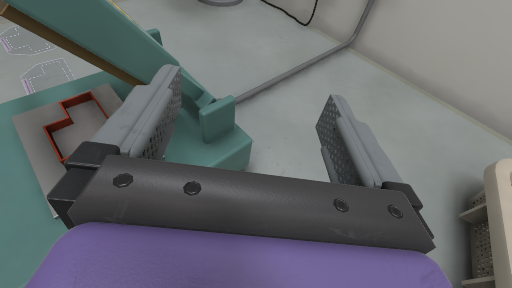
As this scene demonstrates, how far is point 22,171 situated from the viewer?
254 mm

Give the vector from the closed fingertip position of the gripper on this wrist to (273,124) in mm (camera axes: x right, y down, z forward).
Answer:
(35, -8, 291)

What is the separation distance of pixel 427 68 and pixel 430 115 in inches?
5.74

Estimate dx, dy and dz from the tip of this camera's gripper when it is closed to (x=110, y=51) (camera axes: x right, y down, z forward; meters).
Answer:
(-0.103, -0.036, 0.010)

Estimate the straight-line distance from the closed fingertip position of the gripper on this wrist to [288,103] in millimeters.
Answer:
344

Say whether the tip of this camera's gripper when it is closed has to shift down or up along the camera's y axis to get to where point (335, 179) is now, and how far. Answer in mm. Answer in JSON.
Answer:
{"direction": "down", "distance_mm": 49}

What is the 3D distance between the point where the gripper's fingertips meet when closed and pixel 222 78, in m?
0.38

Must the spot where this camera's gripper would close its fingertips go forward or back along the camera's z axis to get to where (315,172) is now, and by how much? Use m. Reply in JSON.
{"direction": "forward", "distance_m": 0.235}

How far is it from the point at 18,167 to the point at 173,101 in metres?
0.26

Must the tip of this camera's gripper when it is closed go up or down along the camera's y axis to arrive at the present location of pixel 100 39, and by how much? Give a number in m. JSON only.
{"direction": "up", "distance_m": 0.041}

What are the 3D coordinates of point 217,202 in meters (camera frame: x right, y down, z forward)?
(-0.010, 0.015, 0.060)

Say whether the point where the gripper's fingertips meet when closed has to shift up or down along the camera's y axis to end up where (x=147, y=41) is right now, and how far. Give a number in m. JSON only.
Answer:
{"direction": "up", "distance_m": 0.049}

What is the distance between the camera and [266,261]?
0.05m

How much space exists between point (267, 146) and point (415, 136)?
1.030ft

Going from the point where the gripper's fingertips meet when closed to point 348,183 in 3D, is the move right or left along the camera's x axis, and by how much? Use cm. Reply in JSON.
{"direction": "right", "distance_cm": 4.7}

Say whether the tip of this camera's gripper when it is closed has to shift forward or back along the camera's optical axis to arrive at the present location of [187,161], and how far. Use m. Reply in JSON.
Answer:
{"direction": "forward", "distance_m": 0.135}

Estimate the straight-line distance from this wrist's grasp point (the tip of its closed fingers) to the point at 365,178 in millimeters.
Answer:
85

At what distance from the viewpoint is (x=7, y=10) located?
0.12m

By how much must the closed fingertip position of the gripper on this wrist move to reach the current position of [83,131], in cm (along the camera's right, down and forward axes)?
(-21.9, 1.4, 13.7)

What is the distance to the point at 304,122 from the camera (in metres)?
0.45
